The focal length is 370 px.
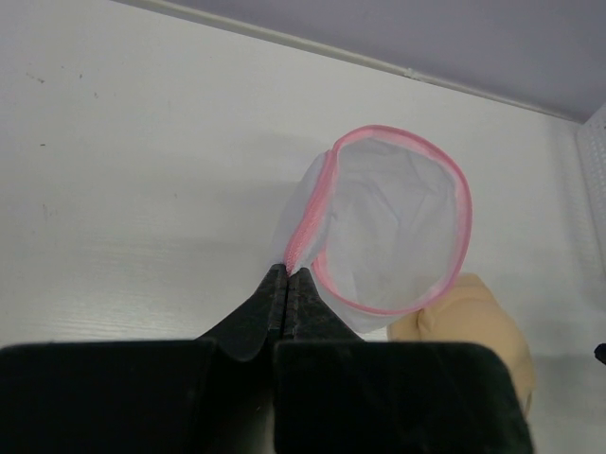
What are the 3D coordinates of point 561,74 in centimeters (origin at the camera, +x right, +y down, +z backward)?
(39.8, -24.7, -57.1)

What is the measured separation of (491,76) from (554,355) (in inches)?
16.55

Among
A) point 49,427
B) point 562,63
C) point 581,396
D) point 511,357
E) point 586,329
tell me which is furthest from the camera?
point 562,63

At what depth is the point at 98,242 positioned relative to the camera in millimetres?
350

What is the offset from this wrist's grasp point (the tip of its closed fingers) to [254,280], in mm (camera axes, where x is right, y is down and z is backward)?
(-48, 34, -236)

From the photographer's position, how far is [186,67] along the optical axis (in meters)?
0.437

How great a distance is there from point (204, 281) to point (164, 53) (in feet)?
0.908

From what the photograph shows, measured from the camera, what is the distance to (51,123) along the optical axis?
37.0 centimetres

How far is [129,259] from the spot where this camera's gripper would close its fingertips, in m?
0.262

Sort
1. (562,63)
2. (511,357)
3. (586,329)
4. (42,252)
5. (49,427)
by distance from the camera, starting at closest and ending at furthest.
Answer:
(49,427) → (42,252) → (511,357) → (586,329) → (562,63)

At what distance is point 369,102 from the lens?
0.510 metres

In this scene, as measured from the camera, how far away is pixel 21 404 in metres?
0.031

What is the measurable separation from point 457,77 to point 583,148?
254mm

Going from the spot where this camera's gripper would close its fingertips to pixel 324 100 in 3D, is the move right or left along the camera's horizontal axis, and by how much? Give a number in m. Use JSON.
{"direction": "right", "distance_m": 0.030}

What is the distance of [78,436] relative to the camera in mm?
29

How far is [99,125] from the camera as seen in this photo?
38.5 centimetres

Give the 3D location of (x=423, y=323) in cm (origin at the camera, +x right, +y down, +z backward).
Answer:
(12.8, 10.0, -40.2)

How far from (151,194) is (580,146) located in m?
0.684

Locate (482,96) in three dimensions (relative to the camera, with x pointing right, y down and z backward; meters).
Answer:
(0.286, -0.221, -0.594)

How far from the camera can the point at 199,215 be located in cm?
38.8

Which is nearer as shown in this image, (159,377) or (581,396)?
(159,377)

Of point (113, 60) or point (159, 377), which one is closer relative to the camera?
point (159, 377)

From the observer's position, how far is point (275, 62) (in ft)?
1.576

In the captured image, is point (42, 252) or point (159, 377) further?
point (42, 252)

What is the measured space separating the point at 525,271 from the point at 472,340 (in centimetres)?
18.4

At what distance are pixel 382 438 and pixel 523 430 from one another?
12 millimetres

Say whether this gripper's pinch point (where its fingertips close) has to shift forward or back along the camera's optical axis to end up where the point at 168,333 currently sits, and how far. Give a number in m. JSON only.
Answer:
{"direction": "forward", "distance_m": 0.195}
